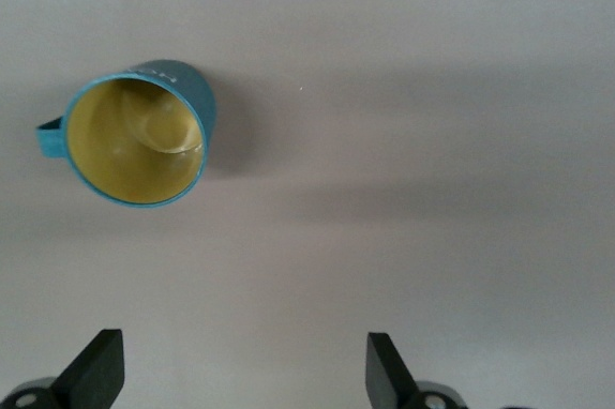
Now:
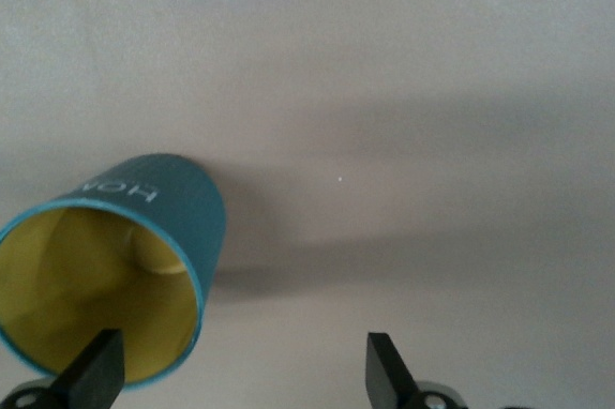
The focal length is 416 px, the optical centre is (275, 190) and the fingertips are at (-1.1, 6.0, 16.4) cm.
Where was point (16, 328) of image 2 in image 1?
[82, 166]
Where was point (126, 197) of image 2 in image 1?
[159, 77]
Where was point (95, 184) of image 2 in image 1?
[135, 69]
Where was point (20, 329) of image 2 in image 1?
[84, 168]
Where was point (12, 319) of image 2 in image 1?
[80, 161]
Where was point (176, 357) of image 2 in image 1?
[182, 188]
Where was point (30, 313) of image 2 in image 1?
[88, 159]
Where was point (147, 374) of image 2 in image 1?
[154, 201]
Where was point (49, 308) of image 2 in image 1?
[98, 161]
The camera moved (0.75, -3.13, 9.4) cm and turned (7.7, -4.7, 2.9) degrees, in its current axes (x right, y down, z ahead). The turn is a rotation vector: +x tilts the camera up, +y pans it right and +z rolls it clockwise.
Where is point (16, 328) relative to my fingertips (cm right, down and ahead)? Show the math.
In image 1: (82, 166)
Lens distortion: small
With the camera's turn undone = (82, 166) rotated by (-7.7, 4.7, -2.9) degrees = (122, 231)
Disparity in x = 122 - 16 = 106 px
Pixels from centre = 122 - 275 = -153 px
Depth = (focal length × move right - pixels from centre × move ahead) / disparity = (416 × 0.75 - (-153) × 9.4) / 106 = (312 - (-1438.2)) / 106 = 1750.2 / 106 = 16.5 cm
Right of the camera ≈ -10.4 cm
Down from the camera ≈ 5.6 cm
Offset = (right, down, depth) - fingertips = (-10.4, 5.6, 16.5) - (-1.1, 6.0, 16.4) = (-9.3, -0.4, 0.1) cm
Is that point where the fingertips would close? no
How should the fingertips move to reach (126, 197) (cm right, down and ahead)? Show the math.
In image 1: (159, 77)
Lens distortion: small
With the camera's turn undone = (159, 77) rotated by (-7.7, 4.7, -2.9) degrees = (194, 142)
Disparity in x = 194 - 126 = 68 px
Pixels from centre = 194 - 275 = -81 px
Depth = (focal length × move right - pixels from centre × move ahead) / disparity = (416 × 0.75 - (-81) × 9.4) / 68 = (312 - (-761.4)) / 68 = 1073.4 / 68 = 15.8 cm
Right of the camera = (x - centre x) × depth / focal length = (126 - 275) × 15.8 / 416 = -5.7 cm
Down from the camera = (y - centre y) × depth / focal length = (197 - 190) × 15.8 / 416 = 0.3 cm
Offset = (right, down, depth) - fingertips = (-5.7, 0.3, 15.8) - (-1.1, 6.0, 16.4) = (-4.6, -5.7, -0.6) cm
Is that point where the fingertips would close? no
